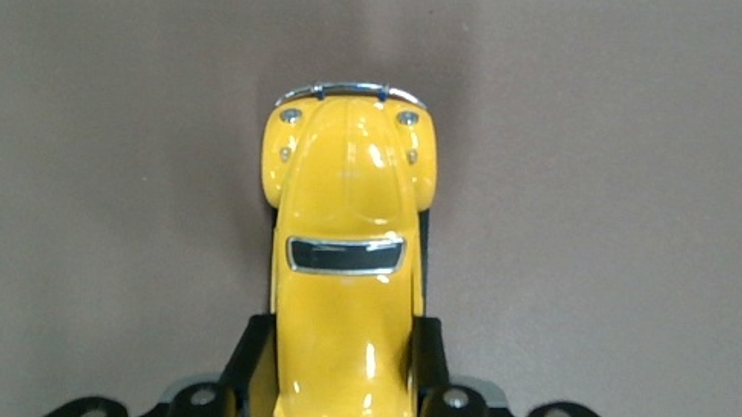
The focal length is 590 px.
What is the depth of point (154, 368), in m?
0.185
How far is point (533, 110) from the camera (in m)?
0.177
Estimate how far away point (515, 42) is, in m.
0.173
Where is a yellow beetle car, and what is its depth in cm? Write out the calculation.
Pixel: (350, 148)
Edges: (272, 271), (425, 271)
Size in pixels = 425 − 272 = 153 px
True size ≈ 3.9 cm
Depth = focal length × true size / size in pixels = 590 × 3.9 / 153 = 15.0 cm
